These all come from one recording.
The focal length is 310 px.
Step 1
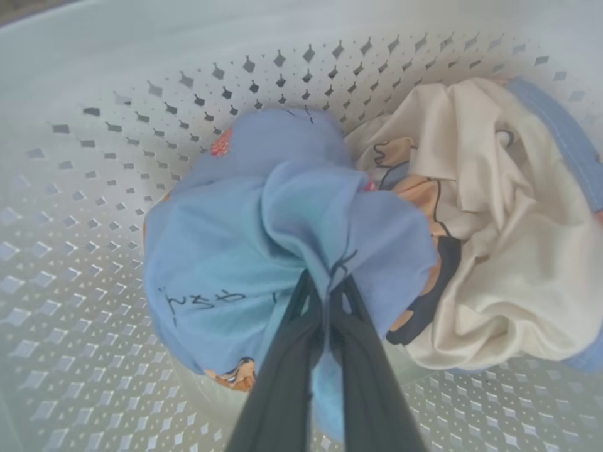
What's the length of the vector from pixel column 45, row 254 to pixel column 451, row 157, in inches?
6.9 inches.

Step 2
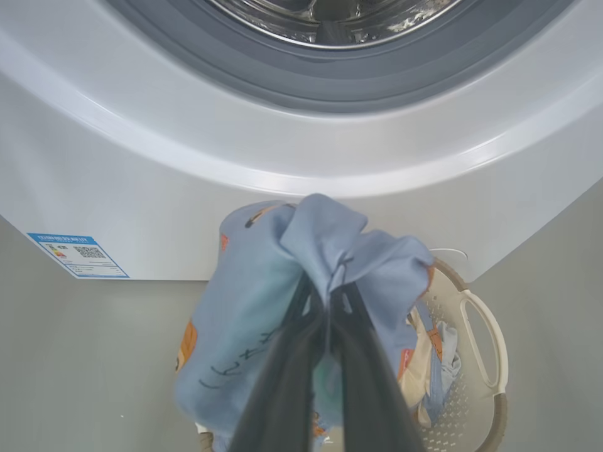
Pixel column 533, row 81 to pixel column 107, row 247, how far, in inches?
16.9 inches.

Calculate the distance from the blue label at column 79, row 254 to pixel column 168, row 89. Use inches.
10.3 inches.

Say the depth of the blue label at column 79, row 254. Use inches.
14.8 inches.

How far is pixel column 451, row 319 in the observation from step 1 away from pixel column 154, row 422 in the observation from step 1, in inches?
6.5 inches.

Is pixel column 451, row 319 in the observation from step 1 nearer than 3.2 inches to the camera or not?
No.

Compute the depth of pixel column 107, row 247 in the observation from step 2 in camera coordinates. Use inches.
14.3 inches.

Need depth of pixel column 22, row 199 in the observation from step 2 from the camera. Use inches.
11.4 inches.

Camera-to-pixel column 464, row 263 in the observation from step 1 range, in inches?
5.1 inches.

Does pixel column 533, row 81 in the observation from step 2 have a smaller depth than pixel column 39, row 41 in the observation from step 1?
No.

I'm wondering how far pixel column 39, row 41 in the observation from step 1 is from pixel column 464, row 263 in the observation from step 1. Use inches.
6.4 inches.

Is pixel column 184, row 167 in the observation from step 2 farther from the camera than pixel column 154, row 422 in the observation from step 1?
Yes.

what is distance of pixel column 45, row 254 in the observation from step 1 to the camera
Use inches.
5.2 inches.

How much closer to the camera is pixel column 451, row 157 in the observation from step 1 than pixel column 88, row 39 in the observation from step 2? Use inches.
2.0 inches.

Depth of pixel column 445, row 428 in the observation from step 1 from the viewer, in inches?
7.4 inches.

